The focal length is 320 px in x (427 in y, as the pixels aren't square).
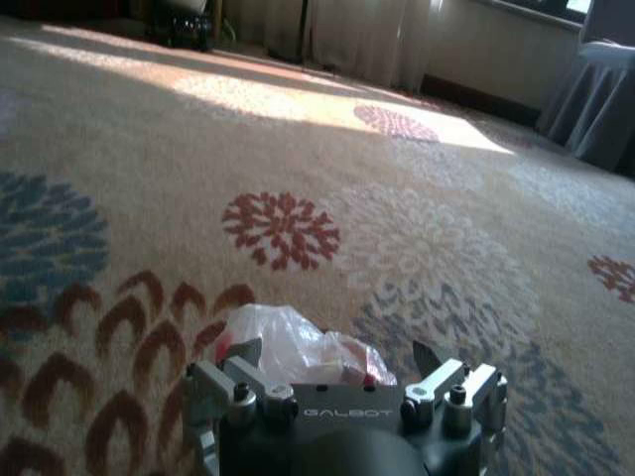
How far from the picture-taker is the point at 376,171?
2.844 feet

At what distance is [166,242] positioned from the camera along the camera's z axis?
18.30 inches

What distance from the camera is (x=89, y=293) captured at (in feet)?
1.216

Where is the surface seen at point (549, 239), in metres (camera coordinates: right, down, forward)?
(0.557, -0.003, 0.780)

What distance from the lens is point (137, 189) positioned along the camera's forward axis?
546mm

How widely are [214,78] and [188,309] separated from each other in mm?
990

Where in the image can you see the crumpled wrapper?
(297, 347)

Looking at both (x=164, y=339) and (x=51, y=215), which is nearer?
(x=164, y=339)

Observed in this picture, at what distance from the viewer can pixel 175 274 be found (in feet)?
1.385

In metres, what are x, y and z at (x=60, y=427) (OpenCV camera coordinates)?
(-0.217, 0.117, 0.266)

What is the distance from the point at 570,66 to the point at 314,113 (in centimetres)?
167.6

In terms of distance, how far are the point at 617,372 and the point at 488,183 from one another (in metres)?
0.595

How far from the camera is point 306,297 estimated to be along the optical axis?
1.451 feet

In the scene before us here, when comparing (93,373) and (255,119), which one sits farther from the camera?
(255,119)

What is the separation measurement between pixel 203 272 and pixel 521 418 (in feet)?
1.370

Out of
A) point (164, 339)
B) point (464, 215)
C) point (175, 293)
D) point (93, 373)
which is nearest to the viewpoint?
point (93, 373)

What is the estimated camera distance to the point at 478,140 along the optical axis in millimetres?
1424

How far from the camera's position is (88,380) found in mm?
298
